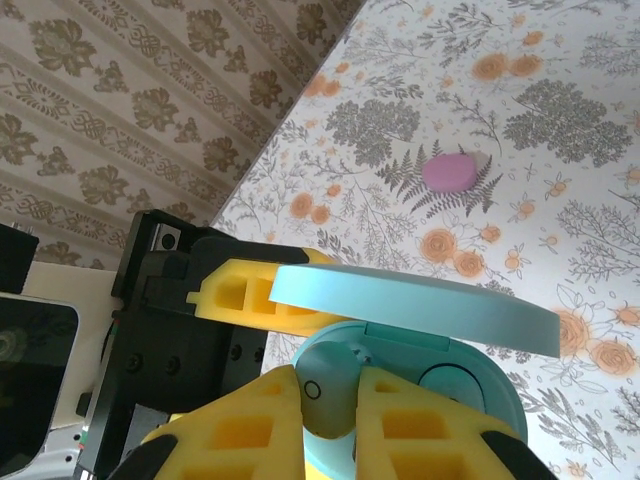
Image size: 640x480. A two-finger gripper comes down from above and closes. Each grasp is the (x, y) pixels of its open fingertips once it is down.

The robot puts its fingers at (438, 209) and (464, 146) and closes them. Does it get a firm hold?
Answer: Yes

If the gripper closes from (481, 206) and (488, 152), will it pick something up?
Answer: No

